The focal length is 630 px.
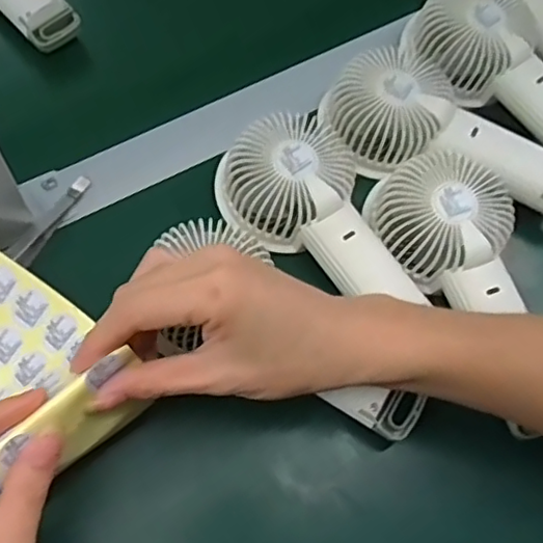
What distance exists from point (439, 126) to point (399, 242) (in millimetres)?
81

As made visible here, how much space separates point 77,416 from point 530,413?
0.747ft

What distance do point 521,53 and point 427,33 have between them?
0.064 meters

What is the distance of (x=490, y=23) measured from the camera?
46.0 centimetres

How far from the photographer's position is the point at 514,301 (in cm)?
38.9

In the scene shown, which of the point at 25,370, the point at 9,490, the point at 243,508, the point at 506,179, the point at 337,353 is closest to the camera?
the point at 9,490

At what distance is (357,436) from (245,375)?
12.0 cm

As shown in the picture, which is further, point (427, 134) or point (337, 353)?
point (427, 134)

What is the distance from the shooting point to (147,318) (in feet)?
0.923

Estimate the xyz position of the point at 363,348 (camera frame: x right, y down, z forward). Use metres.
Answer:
(0.043, 0.038, 0.308)

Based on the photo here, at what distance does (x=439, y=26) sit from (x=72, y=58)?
0.891 feet

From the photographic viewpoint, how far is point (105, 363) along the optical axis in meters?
0.288

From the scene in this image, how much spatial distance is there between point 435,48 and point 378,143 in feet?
0.280

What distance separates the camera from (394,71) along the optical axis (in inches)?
17.24

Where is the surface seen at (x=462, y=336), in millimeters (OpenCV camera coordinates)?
(95, 34, 326)

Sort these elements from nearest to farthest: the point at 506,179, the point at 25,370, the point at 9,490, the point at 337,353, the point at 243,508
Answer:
the point at 9,490, the point at 337,353, the point at 25,370, the point at 243,508, the point at 506,179

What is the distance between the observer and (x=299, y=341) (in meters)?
0.298

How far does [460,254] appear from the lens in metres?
0.390

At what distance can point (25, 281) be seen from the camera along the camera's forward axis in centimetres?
35.3

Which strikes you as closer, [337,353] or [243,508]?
[337,353]

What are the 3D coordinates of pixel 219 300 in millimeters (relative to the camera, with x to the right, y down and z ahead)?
(-23, 13, 275)

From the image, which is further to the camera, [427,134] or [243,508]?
[427,134]

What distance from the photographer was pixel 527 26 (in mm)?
477
